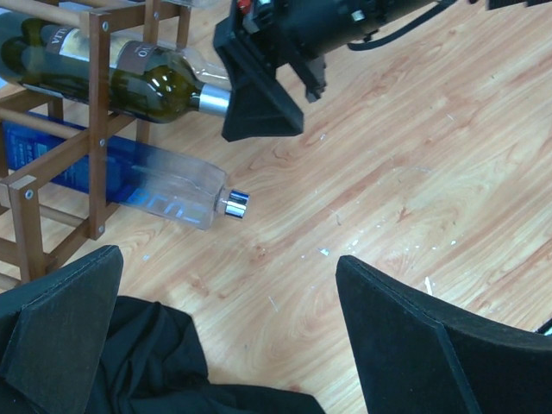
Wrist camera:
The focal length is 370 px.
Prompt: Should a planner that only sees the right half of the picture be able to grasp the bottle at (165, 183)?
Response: no

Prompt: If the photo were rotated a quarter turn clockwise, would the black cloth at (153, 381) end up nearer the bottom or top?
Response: top

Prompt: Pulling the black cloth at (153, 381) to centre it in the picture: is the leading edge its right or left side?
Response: right

